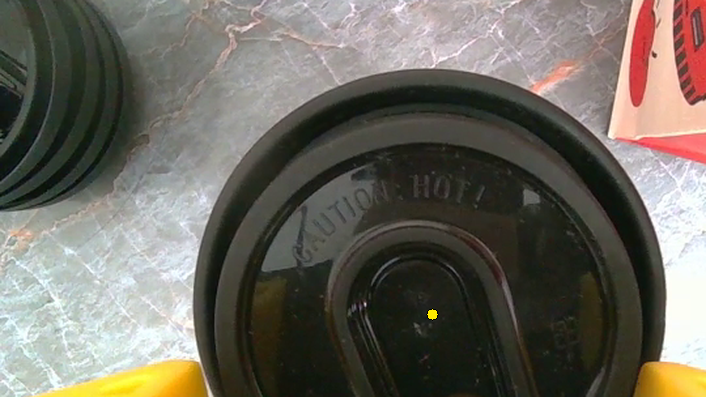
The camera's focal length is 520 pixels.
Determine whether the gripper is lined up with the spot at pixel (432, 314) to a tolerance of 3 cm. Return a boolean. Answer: true
